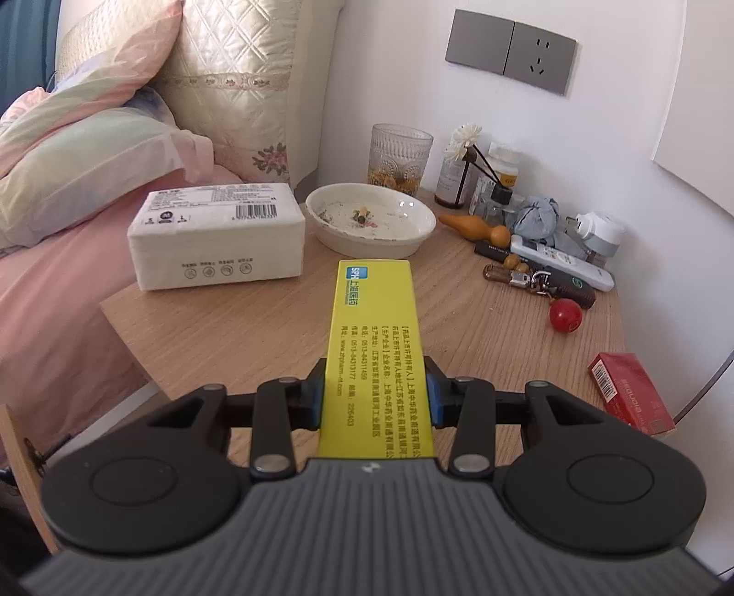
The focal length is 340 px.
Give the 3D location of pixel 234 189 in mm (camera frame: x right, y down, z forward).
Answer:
(-114, -78, 259)

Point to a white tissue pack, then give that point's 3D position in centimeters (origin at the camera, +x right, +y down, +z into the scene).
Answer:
(216, 236), at (-10.9, -3.3, 22.0)

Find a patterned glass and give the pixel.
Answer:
(402, 156)

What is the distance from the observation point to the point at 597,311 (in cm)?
30.7

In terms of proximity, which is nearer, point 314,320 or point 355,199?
point 314,320

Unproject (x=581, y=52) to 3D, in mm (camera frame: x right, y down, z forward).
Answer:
(265, -294, 295)

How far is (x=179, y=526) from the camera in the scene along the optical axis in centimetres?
3.7

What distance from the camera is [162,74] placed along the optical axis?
47.4 centimetres

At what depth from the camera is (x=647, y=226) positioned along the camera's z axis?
349mm

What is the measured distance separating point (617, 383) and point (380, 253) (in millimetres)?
228

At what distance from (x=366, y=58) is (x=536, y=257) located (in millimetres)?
386

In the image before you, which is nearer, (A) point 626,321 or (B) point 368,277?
(B) point 368,277

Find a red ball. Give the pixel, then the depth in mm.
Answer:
(565,315), 259 mm

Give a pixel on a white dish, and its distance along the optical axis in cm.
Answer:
[372,220], 36.5 cm

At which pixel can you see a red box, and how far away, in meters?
[633,394], 0.188 meters

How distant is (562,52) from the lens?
30.9cm

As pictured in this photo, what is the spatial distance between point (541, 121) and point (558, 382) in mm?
335

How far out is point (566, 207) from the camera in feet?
1.33

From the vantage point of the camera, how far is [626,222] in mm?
366

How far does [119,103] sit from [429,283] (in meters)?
0.57

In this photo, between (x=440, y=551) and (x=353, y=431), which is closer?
(x=440, y=551)

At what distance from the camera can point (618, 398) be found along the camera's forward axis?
0.19 meters

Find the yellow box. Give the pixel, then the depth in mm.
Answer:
(376, 367), 118 mm
